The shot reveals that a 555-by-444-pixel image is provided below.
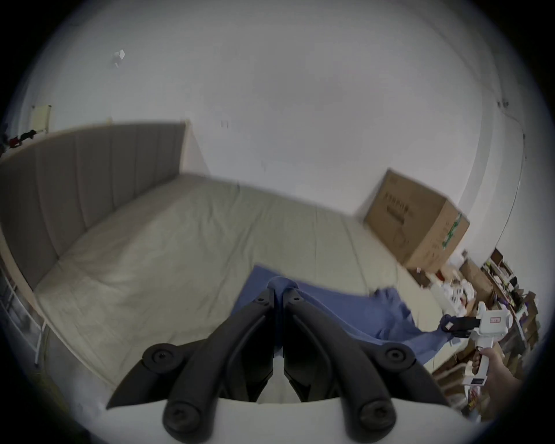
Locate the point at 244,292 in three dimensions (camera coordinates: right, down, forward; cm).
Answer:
(-8.5, 17.7, 38.8)

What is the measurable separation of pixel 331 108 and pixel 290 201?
2.316 feet

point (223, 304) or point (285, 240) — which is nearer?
point (223, 304)

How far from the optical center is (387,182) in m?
1.08

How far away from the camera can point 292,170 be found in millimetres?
1092

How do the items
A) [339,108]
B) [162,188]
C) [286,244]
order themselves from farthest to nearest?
[339,108] → [162,188] → [286,244]

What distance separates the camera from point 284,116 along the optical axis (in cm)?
91.2

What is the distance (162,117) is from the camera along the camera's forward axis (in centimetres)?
83.5

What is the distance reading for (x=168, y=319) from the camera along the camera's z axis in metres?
0.26

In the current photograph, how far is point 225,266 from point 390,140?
4.503 feet

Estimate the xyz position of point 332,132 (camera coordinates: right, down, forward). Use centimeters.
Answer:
(37.1, -61.1, 96.5)

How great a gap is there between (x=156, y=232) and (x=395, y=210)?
52.37 inches

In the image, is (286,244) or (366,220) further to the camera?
(366,220)

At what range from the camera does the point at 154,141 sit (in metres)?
0.59

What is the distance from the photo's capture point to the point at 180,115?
85.1cm

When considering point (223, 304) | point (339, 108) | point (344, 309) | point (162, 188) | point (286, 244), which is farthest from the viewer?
point (339, 108)

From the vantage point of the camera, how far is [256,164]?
1.06 meters

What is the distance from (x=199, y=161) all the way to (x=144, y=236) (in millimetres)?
776

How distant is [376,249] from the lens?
85.4 centimetres

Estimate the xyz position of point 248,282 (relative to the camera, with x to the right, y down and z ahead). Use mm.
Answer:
(-79, 161, 423)

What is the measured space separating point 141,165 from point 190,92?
664 millimetres

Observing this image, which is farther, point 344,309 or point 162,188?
point 162,188

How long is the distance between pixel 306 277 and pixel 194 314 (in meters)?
0.35
